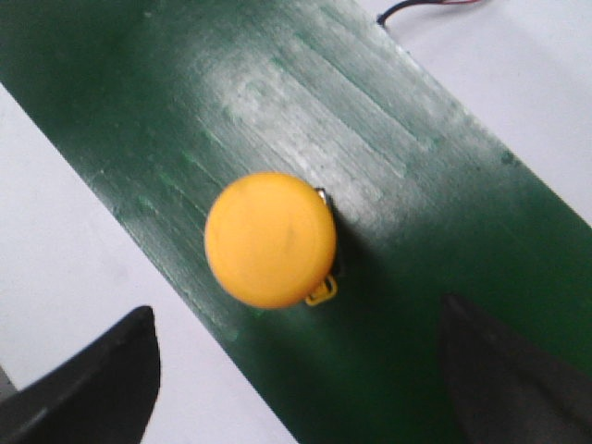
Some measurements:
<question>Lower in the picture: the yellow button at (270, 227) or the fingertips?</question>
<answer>The fingertips</answer>
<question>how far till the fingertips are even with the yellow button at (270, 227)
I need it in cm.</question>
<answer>2.0 cm</answer>
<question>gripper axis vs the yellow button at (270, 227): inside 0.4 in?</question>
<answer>No</answer>
